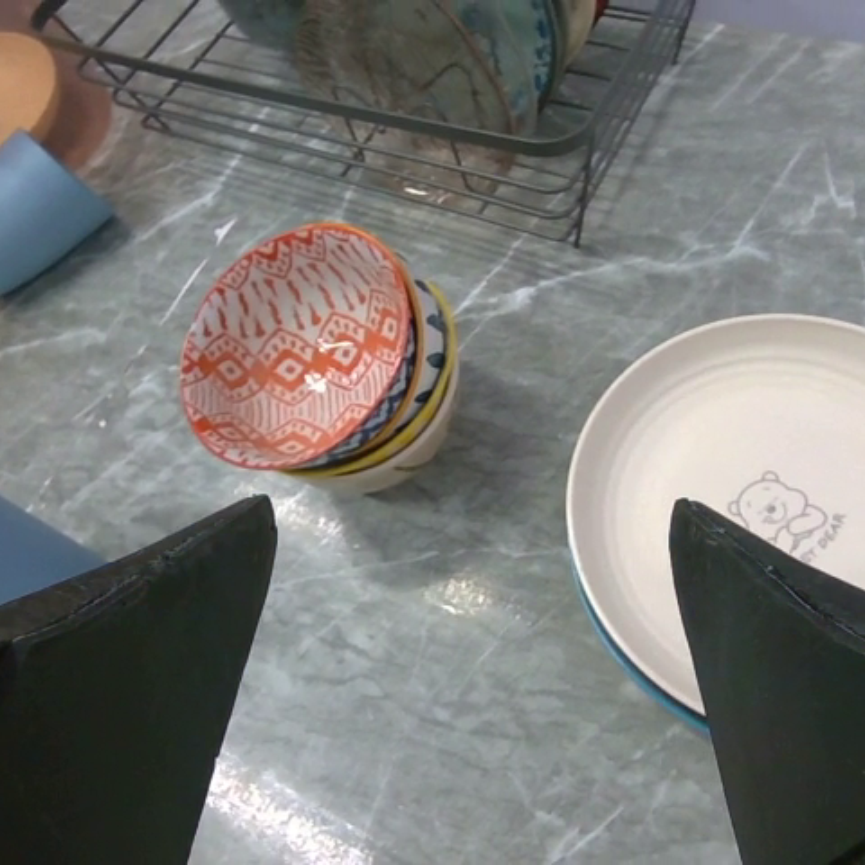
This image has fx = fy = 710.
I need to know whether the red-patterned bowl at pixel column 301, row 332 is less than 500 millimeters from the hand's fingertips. yep
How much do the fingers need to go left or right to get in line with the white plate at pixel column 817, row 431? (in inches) 6.4 inches to the right
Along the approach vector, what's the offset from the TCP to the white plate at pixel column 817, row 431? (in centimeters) about 14.1 centimeters
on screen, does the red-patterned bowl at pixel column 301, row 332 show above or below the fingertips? above
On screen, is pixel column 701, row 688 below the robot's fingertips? yep
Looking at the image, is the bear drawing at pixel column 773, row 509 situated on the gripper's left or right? right
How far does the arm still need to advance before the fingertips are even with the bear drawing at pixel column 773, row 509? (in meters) about 0.105 meters
